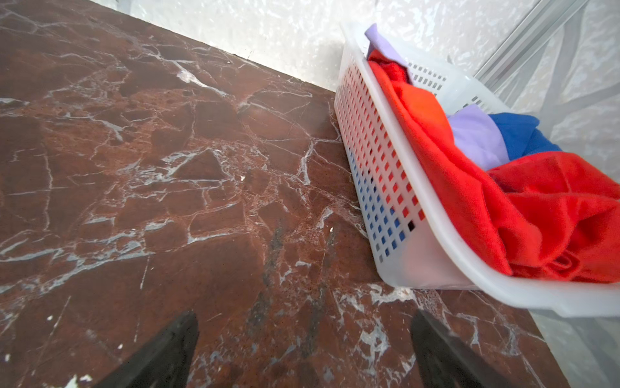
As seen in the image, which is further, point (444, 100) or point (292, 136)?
point (444, 100)

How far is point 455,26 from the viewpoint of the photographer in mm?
359

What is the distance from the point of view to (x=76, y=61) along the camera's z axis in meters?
0.234

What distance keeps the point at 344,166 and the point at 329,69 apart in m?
0.215

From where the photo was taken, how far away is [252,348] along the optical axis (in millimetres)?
145

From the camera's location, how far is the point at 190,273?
15.7cm

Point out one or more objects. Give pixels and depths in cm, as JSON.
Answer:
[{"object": "lavender shirt", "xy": [476, 134], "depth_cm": 28.2}, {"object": "blue shirt", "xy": [517, 131], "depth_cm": 28.9}, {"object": "white plastic basket", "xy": [378, 161], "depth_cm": 19.5}, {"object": "red shirt", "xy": [553, 208], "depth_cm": 11.6}]

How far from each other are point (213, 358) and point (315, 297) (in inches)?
3.17

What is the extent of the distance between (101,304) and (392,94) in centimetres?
23.4

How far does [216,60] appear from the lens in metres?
0.328

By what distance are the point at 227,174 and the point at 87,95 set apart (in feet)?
0.508

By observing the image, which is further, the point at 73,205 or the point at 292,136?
the point at 292,136

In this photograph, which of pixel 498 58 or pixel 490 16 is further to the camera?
pixel 498 58

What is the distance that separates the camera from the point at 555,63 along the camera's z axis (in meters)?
0.322

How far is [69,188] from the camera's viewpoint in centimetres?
16.1

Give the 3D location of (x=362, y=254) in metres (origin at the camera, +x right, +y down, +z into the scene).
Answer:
(0.060, 0.056, 0.218)

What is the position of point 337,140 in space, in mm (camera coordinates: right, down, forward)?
(51, -74, 317)

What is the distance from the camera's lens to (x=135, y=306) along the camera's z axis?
13.7 centimetres
